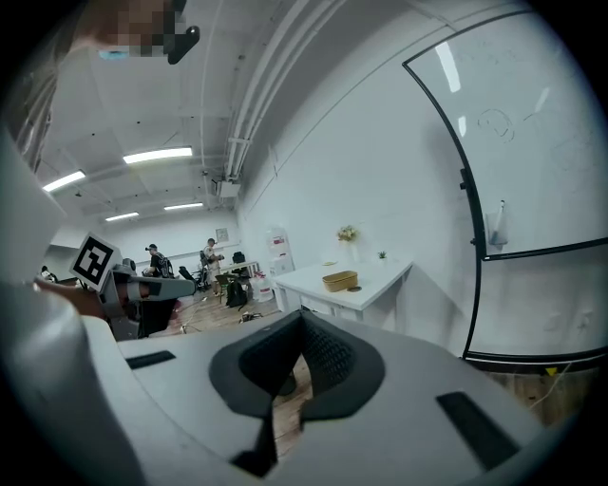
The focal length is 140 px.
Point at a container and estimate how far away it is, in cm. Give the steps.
Position in the image: (340, 280)
Endpoints: (325, 285), (358, 277)
Size in pixels = √((358 − 325)² + (285 − 277)²) = 34 px
Real size ≈ 16.4 cm
Depth = focal length × real size ÷ size in pixels = 140 × 16.4 ÷ 34 = 67.5 cm
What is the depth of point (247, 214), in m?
3.971
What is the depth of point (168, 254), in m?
4.004
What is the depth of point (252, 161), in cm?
301.8
